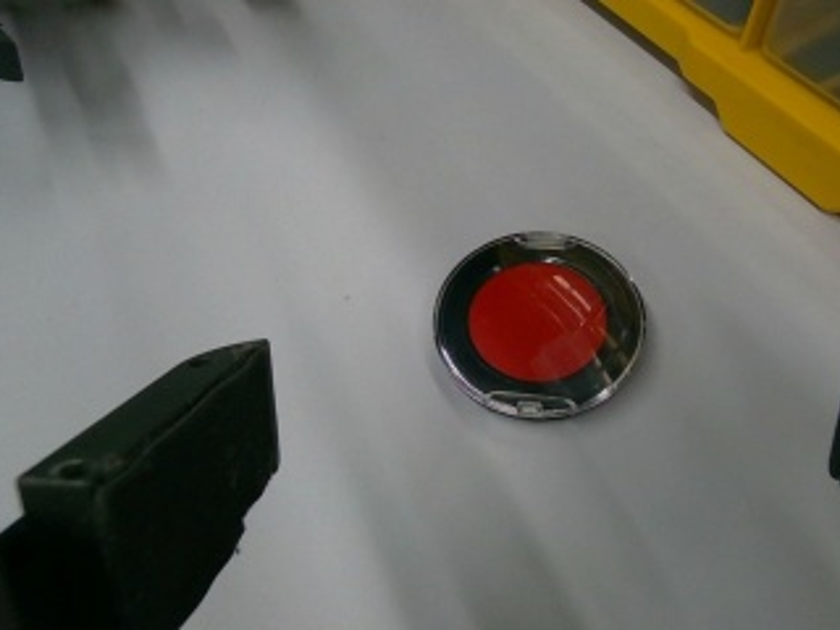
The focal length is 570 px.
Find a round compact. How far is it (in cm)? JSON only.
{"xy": [539, 316], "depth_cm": 17.1}
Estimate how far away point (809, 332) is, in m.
0.171
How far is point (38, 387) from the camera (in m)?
0.175
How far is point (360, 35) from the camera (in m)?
0.263
